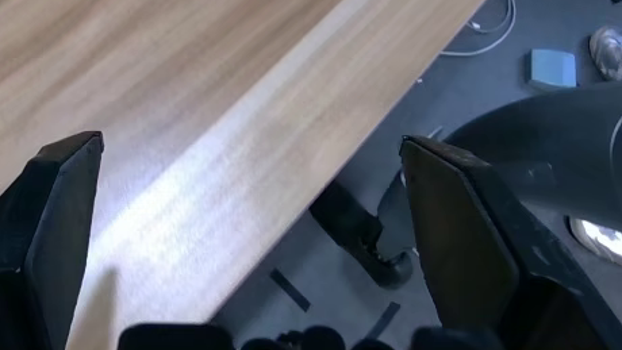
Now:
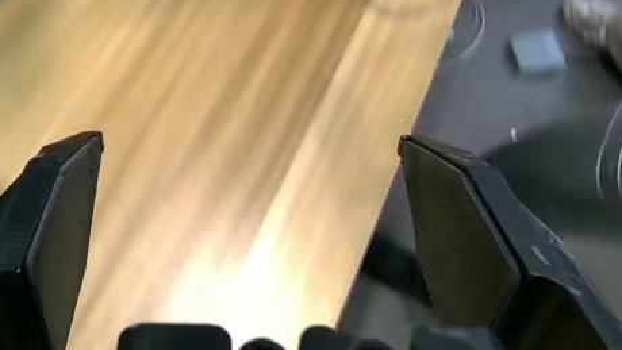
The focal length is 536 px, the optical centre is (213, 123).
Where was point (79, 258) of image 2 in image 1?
on the gripper
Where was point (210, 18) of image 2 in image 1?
out of view
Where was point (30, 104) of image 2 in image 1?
out of view
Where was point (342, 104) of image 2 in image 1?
out of view
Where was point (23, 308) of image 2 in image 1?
on the gripper
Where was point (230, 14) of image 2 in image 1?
out of view
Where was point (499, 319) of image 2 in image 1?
on the gripper
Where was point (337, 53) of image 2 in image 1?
out of view
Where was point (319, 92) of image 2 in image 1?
out of view
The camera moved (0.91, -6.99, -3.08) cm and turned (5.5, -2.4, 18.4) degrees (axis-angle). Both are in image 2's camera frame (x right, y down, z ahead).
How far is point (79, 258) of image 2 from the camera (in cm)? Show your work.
Match in image 1: it moves with the camera, so can't triangulate
Depth ~ 10.8 cm
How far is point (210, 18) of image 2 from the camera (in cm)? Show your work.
Match in image 1: out of view, so can't triangulate
Depth ~ 35.1 cm
